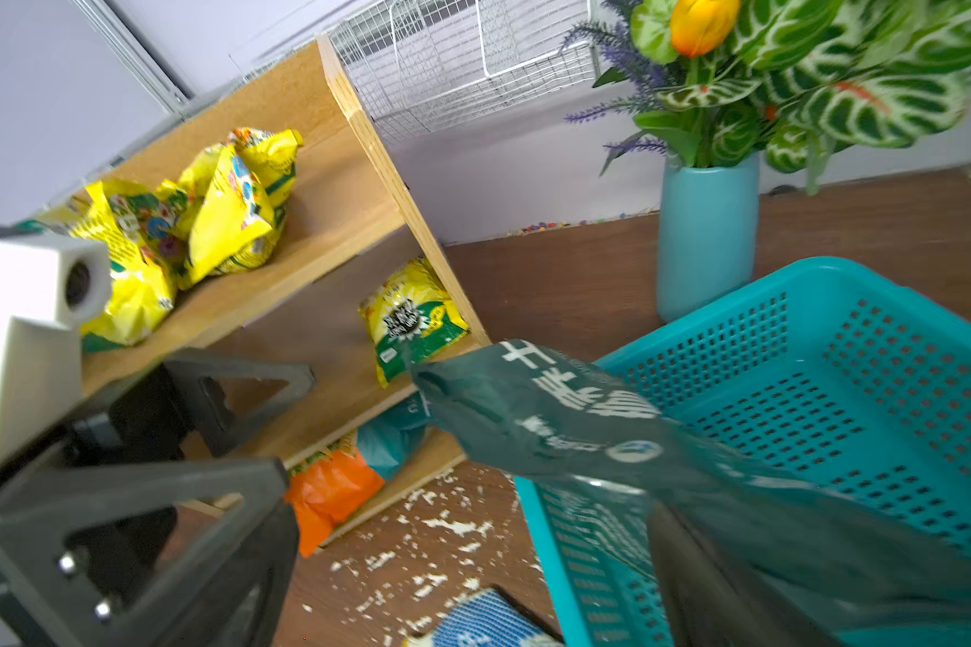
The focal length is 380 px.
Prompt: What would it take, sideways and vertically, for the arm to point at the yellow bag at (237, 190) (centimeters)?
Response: In the plane perpendicular to the gripper's axis, the tool must move to align with the yellow bag at (237, 190) by 17.3 cm to the left and 4.1 cm up.

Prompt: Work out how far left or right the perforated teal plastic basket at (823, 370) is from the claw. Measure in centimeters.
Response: The left/right displacement of the perforated teal plastic basket relative to the tool tip is 34.3 cm to the right.

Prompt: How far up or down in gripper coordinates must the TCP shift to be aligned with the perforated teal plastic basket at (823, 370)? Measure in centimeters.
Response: The TCP, moving up or down in gripper coordinates to center on the perforated teal plastic basket at (823, 370), needs to go 12.0 cm down.

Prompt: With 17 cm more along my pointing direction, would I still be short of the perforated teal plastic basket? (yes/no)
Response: yes

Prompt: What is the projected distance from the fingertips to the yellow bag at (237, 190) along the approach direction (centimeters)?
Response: The axial distance from the jaws to the yellow bag at (237, 190) is 22.2 cm.

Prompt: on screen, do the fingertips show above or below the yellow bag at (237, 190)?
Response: The fingertips appear below the yellow bag at (237, 190) in the image.

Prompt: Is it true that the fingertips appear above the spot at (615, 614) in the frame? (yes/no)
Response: Yes.

